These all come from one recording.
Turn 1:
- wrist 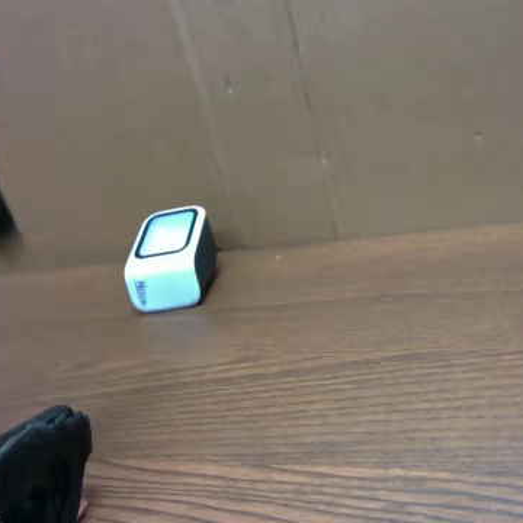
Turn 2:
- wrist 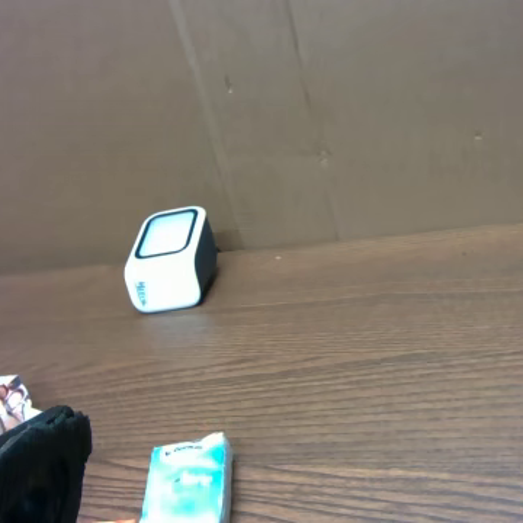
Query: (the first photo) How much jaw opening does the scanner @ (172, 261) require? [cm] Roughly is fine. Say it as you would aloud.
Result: twelve centimetres
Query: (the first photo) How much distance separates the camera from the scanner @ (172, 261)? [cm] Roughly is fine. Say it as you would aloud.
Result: fifty-five centimetres
